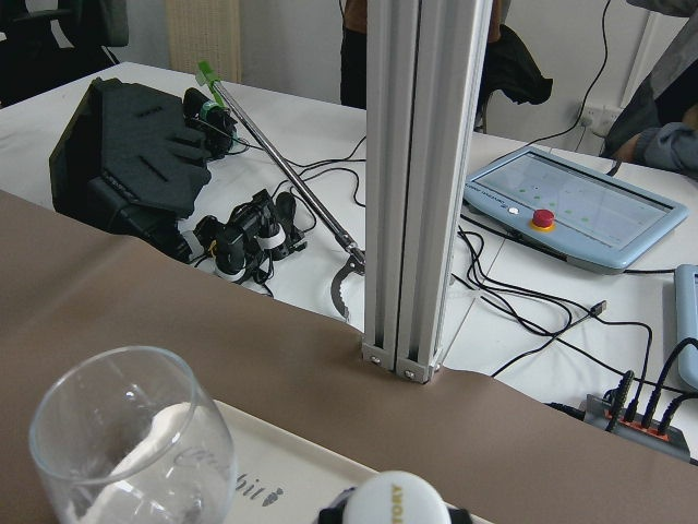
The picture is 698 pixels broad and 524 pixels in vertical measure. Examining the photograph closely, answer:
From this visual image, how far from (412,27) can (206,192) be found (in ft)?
2.251

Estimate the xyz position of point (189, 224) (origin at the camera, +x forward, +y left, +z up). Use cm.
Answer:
(80.8, 25.8, 5.8)

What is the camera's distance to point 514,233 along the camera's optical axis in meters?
0.791

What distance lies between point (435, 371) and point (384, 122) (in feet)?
0.763

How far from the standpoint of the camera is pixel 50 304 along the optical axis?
20.87 inches

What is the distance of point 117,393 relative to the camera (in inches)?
8.71

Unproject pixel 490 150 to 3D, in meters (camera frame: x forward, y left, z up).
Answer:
(1.002, -0.278, 0.219)

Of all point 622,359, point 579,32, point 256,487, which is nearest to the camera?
point 256,487

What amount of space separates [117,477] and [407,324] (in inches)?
10.44

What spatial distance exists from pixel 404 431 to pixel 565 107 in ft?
6.748

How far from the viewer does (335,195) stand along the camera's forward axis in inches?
34.94

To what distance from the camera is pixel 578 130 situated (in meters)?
2.137

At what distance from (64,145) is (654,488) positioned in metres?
0.791

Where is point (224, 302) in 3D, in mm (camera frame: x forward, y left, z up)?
(528, 132, -45)

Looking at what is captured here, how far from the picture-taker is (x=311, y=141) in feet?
3.435

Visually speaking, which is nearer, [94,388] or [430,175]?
[94,388]

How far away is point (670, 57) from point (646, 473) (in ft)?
3.541

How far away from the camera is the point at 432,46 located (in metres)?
0.272

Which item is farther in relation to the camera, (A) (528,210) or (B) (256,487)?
(A) (528,210)

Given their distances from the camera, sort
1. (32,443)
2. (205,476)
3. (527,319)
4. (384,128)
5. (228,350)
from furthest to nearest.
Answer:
(527,319) → (228,350) → (384,128) → (205,476) → (32,443)

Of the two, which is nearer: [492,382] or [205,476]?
[205,476]

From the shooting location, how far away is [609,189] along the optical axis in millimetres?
834

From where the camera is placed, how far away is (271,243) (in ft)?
2.163
